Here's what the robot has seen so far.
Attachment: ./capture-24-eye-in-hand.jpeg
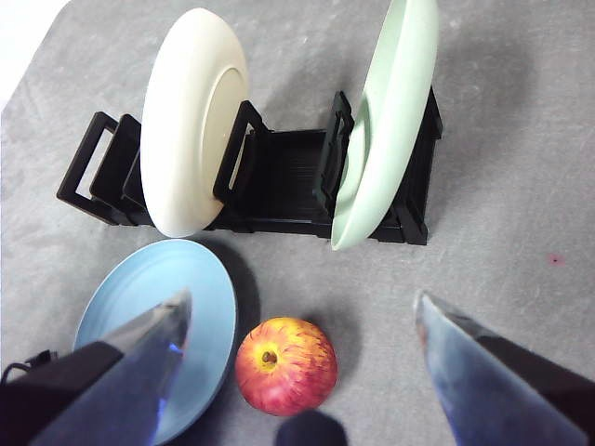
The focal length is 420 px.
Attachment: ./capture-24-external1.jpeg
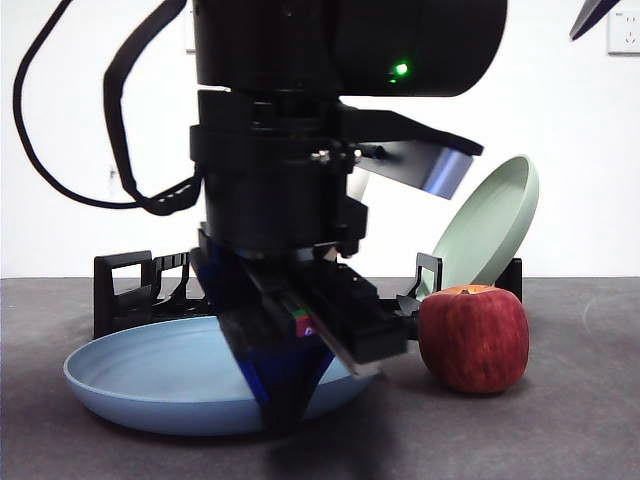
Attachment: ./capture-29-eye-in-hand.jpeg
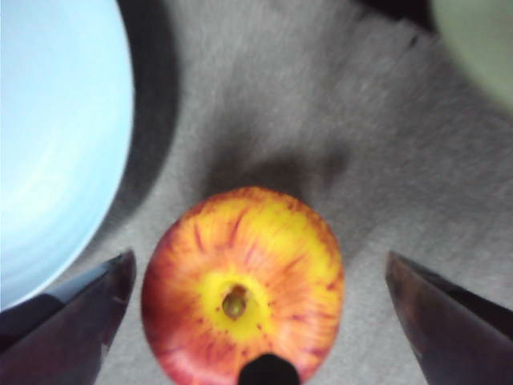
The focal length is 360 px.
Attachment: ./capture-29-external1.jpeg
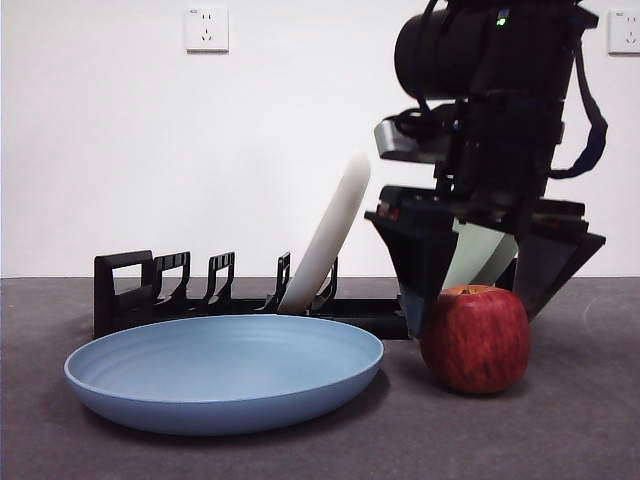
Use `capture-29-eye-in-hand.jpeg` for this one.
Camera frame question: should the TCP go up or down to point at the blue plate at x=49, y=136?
Up
